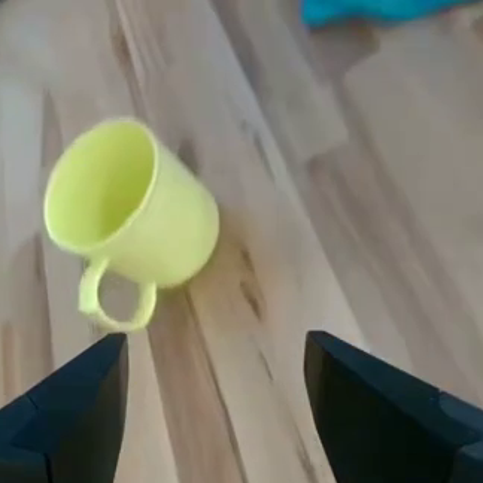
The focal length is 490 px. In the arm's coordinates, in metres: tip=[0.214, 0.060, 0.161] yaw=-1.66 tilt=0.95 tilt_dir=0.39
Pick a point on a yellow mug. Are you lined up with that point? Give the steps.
Yellow mug: at (139, 243)
Going straight down, the gripper lands at: (388, 434)
Offset right in the image ≈ -0.101 m
Offset up in the image ≈ 0.102 m
Image right, in the arm's axes = (cos(yaw), sin(yaw)) = (cos(-1.66), sin(-1.66)) = (-0.089, -0.996)
Image up, in the arm's axes = (-sin(yaw), cos(yaw)) = (0.996, -0.089)
Move = offset right × image right + offset up × image up = -0.101 × (-0.089, -0.996) + 0.102 × (0.996, -0.089) = (0.111, 0.092) m
New position = tip + move = (0.214, 0.060) + (0.111, 0.092) = (0.325, 0.152) m
Distance to move = √(0.111² + 0.092²) = 0.144 m
Lined up (within 0.02 m)? 0.144 ≥ 0.02, so no
